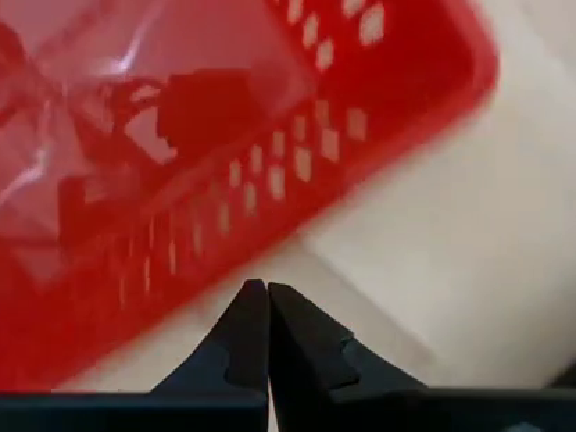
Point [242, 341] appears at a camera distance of 7 centimeters.
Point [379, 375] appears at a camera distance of 7 centimeters.
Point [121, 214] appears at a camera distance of 15 centimeters.
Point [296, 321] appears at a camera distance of 8 centimeters.
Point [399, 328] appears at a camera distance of 17 centimeters.
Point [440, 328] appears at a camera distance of 17 centimeters.
